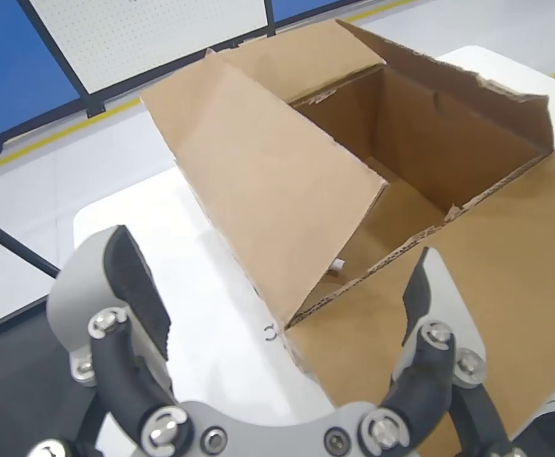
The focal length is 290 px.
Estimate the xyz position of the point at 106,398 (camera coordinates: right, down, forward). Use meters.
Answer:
(-0.042, 0.041, 0.067)

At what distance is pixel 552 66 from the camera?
1681 millimetres

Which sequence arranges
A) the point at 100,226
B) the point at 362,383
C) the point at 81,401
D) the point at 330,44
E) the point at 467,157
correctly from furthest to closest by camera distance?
1. the point at 100,226
2. the point at 330,44
3. the point at 467,157
4. the point at 362,383
5. the point at 81,401

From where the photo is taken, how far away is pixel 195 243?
46.0 cm

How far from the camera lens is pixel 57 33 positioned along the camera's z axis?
1.732 m

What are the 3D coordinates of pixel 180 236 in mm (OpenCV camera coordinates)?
(-157, 13, 473)

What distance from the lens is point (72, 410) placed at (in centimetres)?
7.4

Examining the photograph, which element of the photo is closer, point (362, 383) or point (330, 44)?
point (362, 383)

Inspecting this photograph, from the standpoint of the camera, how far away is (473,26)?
2.081 m

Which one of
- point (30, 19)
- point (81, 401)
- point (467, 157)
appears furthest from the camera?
point (30, 19)

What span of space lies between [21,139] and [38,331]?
209.6 centimetres

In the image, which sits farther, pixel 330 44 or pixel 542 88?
pixel 542 88

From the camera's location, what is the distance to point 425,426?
0.204 feet

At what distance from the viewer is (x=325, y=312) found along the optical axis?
19.8cm

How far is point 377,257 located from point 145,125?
1945 millimetres

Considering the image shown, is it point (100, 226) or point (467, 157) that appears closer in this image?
point (467, 157)

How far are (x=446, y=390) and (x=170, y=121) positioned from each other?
14.00 inches

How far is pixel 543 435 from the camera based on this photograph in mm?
519

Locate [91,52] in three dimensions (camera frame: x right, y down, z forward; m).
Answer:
(-1.238, -1.170, 1.886)

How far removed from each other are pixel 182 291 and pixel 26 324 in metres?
0.592

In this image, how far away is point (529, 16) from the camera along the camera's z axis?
2.114 metres

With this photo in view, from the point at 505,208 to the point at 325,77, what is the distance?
0.888 feet

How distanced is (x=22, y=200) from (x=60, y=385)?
5.079ft
